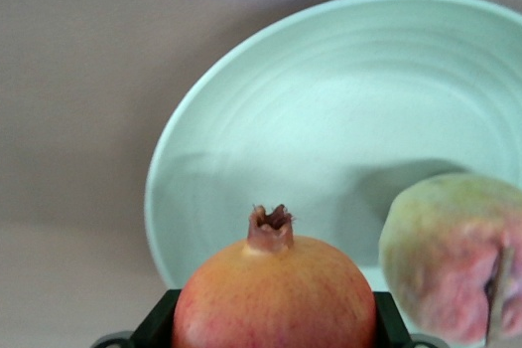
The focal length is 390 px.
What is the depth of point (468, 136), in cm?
19.3
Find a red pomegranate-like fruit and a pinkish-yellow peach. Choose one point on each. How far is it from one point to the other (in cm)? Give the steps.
Red pomegranate-like fruit: pixel (272, 323), depth: about 11.0 cm
Pinkish-yellow peach: pixel (472, 259), depth: about 15.1 cm
Offset across the image: about 7.6 cm
Depth offset = 15.1 - 11.0 = 4.1 cm
Straight-line distance = sqrt(offset across the image^2 + depth offset^2) = sqrt(7.6^2 + 4.1^2) = 8.6 cm
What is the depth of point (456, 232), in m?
0.155
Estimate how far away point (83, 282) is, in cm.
23.0
